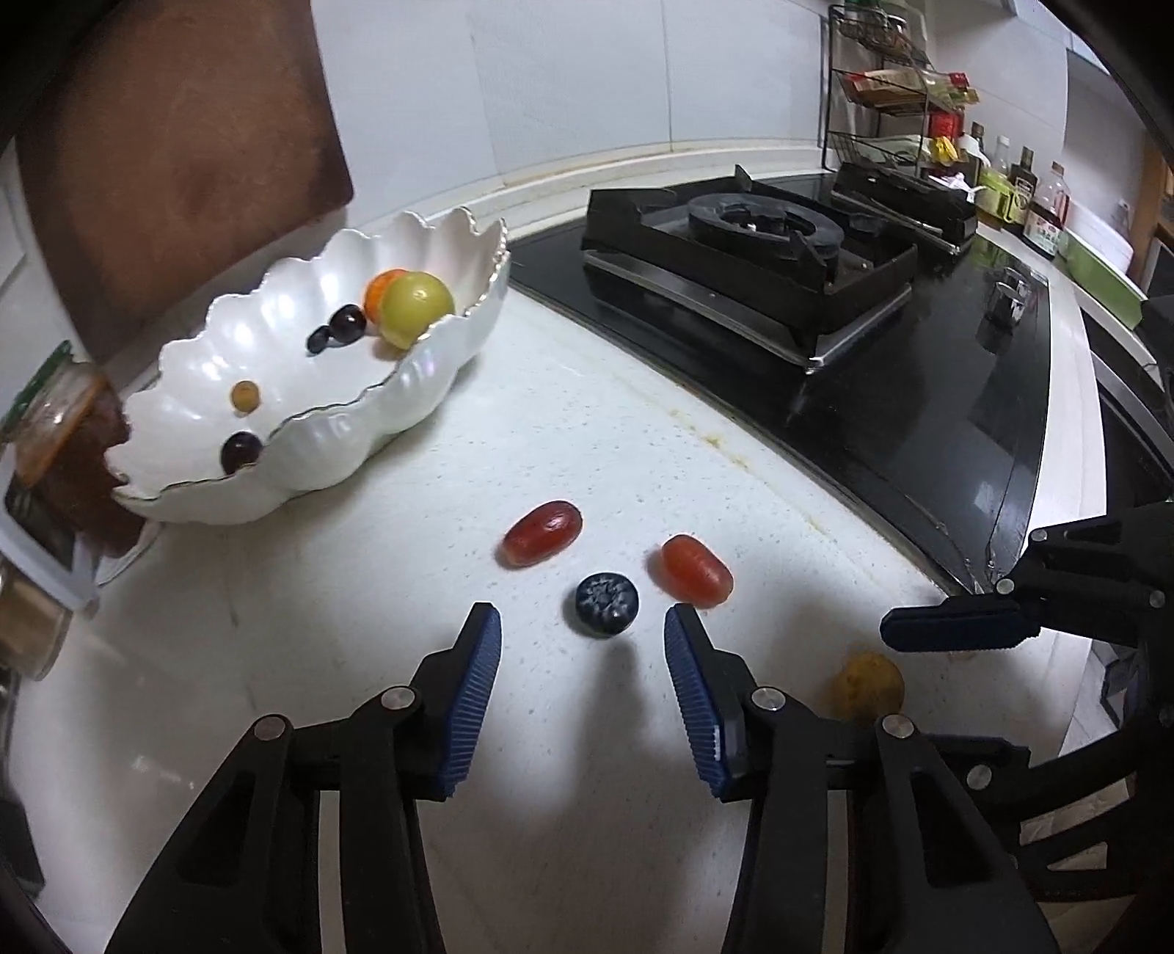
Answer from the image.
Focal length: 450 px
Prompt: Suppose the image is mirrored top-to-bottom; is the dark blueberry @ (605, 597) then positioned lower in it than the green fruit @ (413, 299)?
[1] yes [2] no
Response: 2

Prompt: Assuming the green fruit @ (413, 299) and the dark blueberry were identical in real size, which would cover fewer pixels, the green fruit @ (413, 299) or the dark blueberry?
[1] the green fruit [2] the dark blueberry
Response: 1

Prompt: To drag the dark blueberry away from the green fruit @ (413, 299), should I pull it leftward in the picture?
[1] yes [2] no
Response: 2

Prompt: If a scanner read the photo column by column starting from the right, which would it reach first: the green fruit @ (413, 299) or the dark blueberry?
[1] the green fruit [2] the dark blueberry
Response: 2

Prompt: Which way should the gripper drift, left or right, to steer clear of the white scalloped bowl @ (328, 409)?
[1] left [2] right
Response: 2

